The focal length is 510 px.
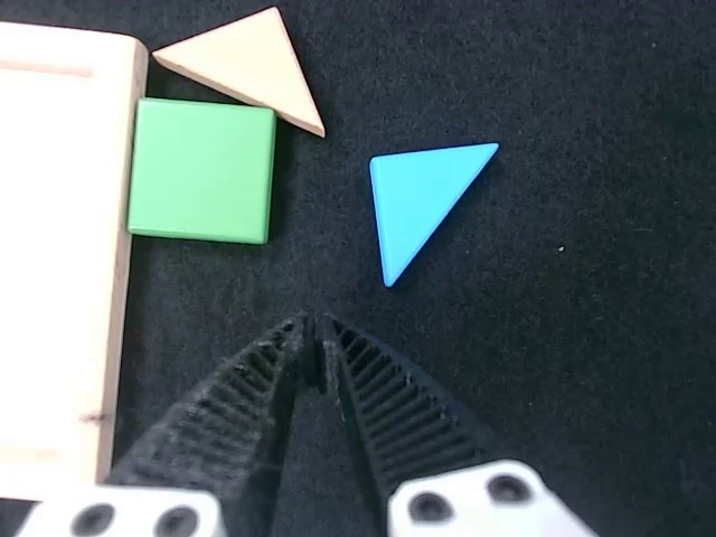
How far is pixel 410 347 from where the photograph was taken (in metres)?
0.142

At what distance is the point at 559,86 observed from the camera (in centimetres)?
14.4

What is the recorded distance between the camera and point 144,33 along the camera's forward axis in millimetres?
141

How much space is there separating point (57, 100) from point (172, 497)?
0.115 metres

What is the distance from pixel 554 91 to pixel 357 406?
105 millimetres

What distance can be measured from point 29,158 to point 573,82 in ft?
0.498

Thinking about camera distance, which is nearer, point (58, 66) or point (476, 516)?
point (476, 516)

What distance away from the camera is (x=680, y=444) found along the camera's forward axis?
0.474ft

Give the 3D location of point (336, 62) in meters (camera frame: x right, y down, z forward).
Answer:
(-0.004, -0.055, 0.142)

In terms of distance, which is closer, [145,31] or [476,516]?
[476,516]

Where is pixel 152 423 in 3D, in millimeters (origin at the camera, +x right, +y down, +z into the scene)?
(-54, 45, 140)

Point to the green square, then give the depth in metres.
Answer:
[203, 170], 0.135 metres

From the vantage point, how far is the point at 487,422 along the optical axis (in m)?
0.143

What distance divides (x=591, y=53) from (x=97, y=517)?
0.158m

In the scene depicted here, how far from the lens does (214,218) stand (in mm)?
135

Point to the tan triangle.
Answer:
(241, 67)

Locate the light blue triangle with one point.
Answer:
(420, 201)

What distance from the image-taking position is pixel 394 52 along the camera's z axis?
14.3 centimetres

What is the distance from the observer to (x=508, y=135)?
0.143m
